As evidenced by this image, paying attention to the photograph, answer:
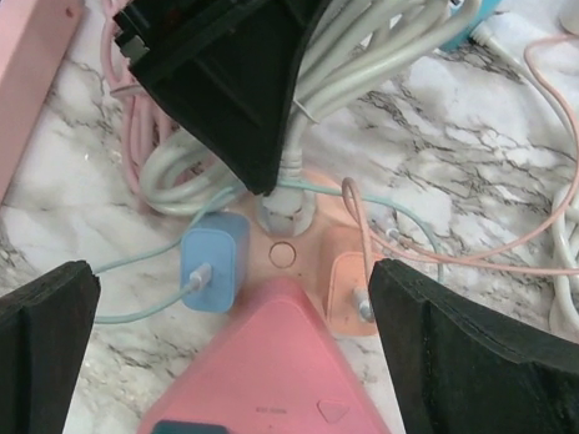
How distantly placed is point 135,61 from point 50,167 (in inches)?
7.49

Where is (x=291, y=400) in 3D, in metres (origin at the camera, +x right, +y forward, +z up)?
(0.001, 0.258, -0.096)

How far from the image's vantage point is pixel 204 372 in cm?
25.1

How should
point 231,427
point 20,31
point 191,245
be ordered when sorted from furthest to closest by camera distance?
point 20,31, point 231,427, point 191,245

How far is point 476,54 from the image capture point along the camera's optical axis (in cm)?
36.0

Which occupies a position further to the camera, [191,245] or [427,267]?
[427,267]

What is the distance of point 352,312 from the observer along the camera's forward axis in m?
0.244

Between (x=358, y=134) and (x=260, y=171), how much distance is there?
14.2 centimetres

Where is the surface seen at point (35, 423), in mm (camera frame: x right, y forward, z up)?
(-56, 104, -46)

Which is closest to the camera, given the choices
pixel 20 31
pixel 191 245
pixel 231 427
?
pixel 191 245

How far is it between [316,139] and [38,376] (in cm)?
26.3

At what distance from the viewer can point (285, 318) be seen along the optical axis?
0.244 metres

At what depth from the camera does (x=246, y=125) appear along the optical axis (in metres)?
0.203

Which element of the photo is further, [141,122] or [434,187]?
[434,187]

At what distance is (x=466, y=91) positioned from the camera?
353mm

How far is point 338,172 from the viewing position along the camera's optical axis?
0.337 m

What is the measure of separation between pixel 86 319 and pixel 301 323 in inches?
5.02

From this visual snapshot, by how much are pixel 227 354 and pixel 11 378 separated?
0.161 metres

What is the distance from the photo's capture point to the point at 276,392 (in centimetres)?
25.5

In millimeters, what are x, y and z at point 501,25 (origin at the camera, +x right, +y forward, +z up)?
(154, 366, 140)

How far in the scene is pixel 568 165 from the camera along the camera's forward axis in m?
0.346

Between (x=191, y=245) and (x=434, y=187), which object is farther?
(x=434, y=187)

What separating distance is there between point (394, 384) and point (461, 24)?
0.454ft
